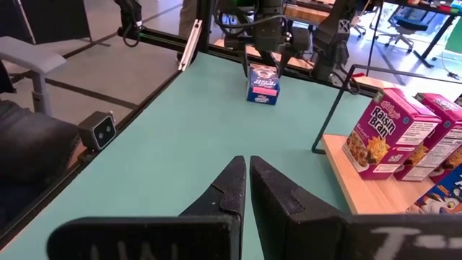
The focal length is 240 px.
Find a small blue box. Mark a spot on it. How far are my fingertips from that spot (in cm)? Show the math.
Where the fingertips would meet: at (253, 169), depth ≈ 10.9 cm
Small blue box: at (263, 82), depth ≈ 54.3 cm
Forward = object depth - fingertip depth = 54.3 - 10.9 = 43.4 cm
Right of the fingertips ≈ 6.3 cm
Down from the fingertips ≈ -12.6 cm
Distance = √(forward² + right² + down²) = √(43.4² + 6.3² + (-12.6)²) = 45.6 cm
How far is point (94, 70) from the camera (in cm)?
224.0
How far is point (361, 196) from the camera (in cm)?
33.1
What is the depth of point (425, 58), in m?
3.537
